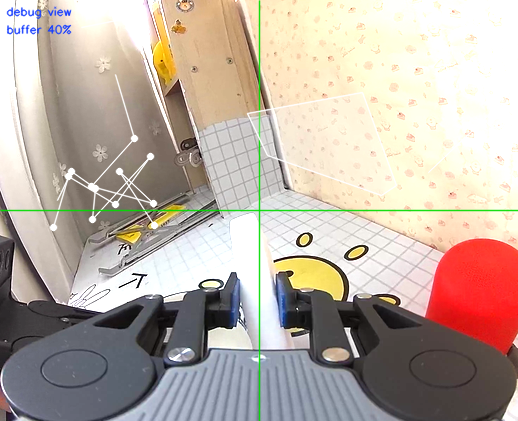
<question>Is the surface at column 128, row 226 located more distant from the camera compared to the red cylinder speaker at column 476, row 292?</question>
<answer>Yes</answer>
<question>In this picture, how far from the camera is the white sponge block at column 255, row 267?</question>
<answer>Roughly 0.134 metres from the viewpoint.</answer>
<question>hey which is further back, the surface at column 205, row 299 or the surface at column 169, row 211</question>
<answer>The surface at column 169, row 211 is deeper.</answer>
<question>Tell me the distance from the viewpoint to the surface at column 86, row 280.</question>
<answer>0.374 metres or so.</answer>
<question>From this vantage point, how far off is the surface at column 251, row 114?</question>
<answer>The surface at column 251, row 114 sits about 0.439 metres away.</answer>
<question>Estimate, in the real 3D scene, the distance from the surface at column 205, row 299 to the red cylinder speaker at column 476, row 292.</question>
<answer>They're about 0.142 metres apart.</answer>
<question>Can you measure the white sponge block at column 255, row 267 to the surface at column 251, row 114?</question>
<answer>About 0.363 metres, straight-line.</answer>
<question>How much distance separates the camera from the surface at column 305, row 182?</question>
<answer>It's roughly 0.455 metres from the lens.</answer>
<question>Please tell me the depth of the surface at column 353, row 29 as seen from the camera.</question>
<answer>Around 0.214 metres.</answer>
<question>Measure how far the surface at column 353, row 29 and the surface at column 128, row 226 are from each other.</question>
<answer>Around 0.544 metres.</answer>
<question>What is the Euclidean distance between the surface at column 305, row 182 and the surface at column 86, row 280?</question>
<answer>Estimated: 0.423 metres.</answer>
